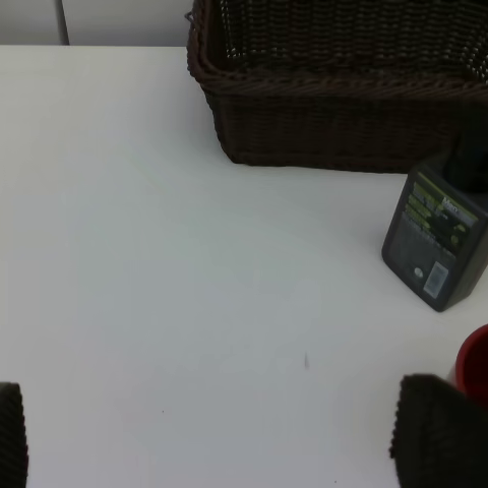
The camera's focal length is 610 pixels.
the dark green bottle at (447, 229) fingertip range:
0.332 m.
